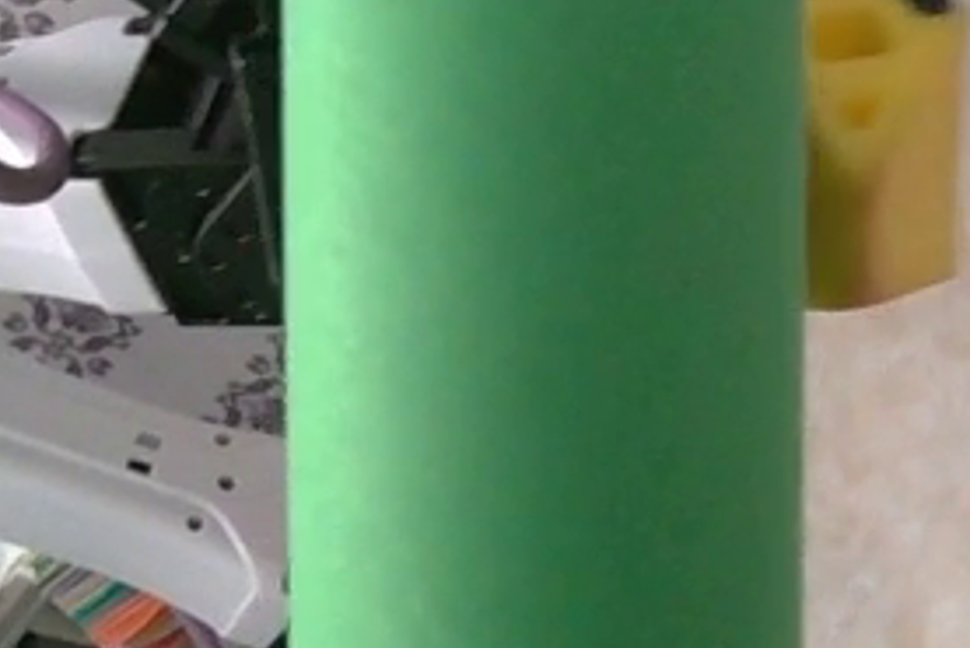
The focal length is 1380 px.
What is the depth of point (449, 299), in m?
0.050
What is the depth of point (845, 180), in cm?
14.0
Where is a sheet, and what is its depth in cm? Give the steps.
Pixel: (541, 180)
Edge pixels: (288, 318), (800, 318)
Size in the image = 800 − 288 = 512 px
Actual size ≈ 2.0 cm
Distance = focal length × actual size ÷ size in the image = 1380 × 2.0 ÷ 512 = 5.4 cm
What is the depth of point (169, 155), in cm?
30.6
